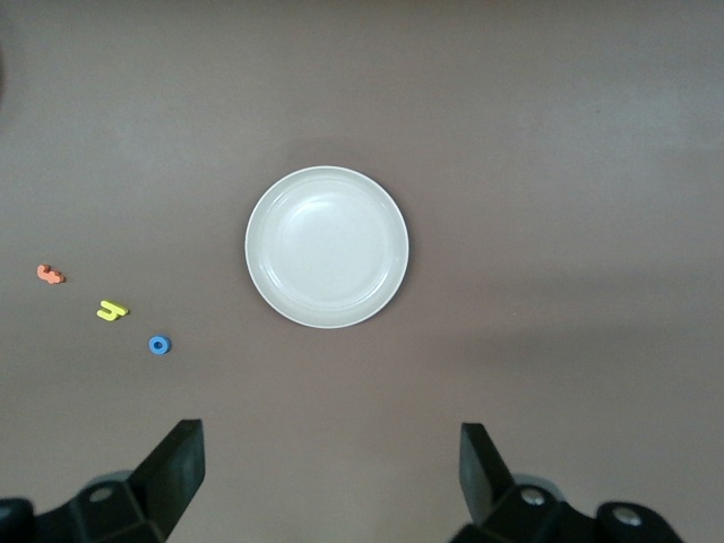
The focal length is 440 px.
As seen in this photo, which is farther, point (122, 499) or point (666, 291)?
point (666, 291)

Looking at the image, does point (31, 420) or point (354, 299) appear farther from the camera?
point (31, 420)

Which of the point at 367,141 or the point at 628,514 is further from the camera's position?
the point at 367,141

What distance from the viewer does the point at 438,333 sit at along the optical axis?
1.885 ft

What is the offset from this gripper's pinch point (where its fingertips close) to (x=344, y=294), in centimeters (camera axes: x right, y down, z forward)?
(-1.5, -3.2, 40.0)

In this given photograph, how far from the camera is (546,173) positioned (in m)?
0.536

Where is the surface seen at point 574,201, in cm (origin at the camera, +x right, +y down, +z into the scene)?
(26.0, -8.9, 54.2)

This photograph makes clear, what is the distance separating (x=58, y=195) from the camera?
55.0 cm

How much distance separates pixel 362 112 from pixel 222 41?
0.609ft

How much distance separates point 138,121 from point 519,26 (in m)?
0.471

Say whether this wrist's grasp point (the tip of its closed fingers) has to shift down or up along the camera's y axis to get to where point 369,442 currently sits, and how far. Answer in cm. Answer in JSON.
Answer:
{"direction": "down", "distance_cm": 17.5}

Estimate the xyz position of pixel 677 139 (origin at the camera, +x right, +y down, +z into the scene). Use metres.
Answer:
(0.379, -0.162, 0.527)

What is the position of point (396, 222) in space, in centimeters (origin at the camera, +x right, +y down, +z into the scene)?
(3.9, -6.2, 53.4)

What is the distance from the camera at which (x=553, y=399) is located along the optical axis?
1.930 feet

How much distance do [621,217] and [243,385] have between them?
0.536m

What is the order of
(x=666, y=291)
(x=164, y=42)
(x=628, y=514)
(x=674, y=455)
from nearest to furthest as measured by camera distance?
(x=628, y=514) < (x=164, y=42) < (x=666, y=291) < (x=674, y=455)

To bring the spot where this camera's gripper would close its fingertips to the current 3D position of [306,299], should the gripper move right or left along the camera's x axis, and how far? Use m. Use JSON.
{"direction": "left", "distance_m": 0.065}

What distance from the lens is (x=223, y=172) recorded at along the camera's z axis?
54.2cm

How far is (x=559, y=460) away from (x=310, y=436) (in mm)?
348

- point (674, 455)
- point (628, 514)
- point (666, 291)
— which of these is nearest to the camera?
point (628, 514)

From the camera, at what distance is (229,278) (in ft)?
1.860

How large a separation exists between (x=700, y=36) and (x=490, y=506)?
0.628 meters

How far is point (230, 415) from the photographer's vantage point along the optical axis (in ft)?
1.974

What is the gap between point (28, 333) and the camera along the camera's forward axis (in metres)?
0.585

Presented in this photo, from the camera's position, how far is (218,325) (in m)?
0.578

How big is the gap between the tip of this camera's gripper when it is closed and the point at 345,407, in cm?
45.0
